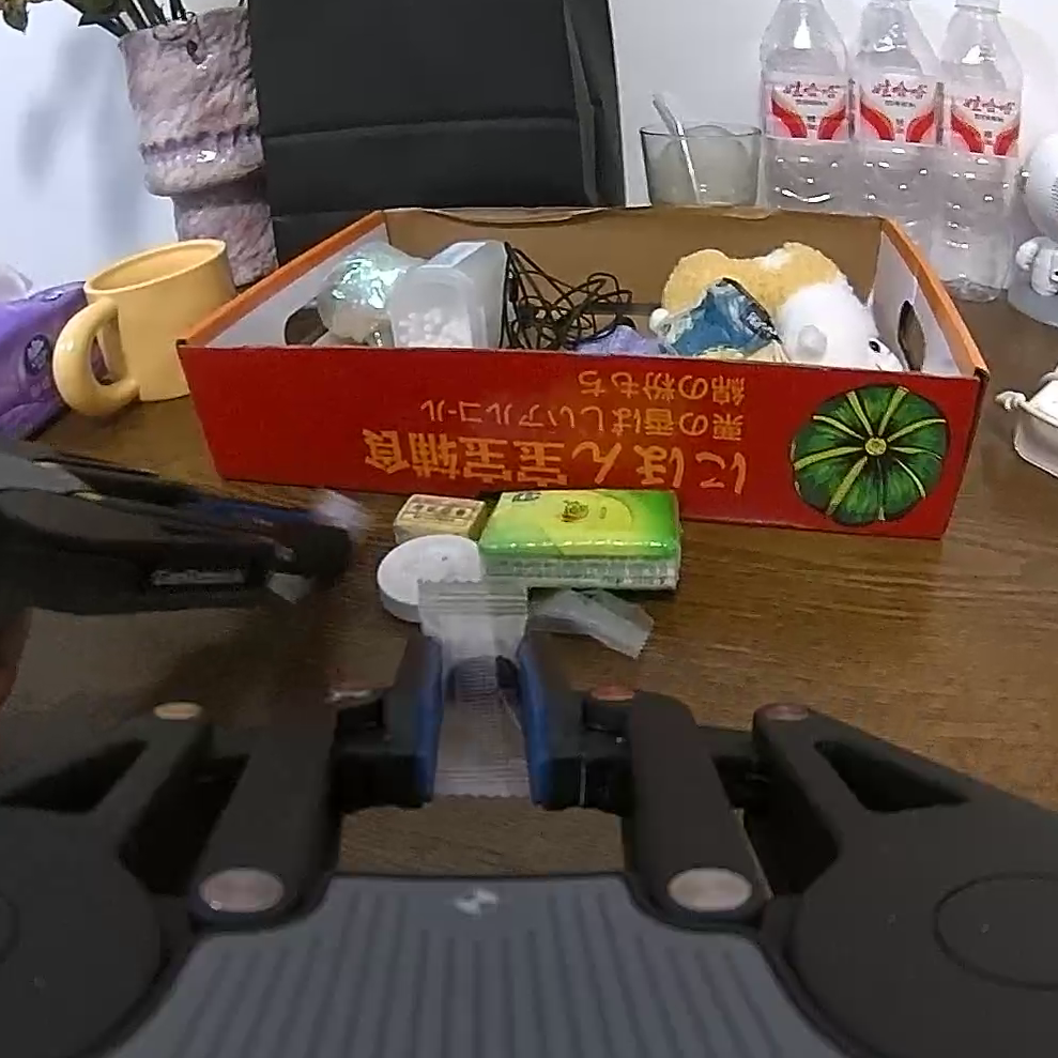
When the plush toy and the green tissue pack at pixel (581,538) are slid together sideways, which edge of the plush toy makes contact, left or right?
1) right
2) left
2
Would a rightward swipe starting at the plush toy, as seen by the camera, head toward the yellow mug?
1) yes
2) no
2
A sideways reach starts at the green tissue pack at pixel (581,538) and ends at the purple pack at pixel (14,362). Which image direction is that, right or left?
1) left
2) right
1
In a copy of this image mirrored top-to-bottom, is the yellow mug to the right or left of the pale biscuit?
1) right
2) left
2
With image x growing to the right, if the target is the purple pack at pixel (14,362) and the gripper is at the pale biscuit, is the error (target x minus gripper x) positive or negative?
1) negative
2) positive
1
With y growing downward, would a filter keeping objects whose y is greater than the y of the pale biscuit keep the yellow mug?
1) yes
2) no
2
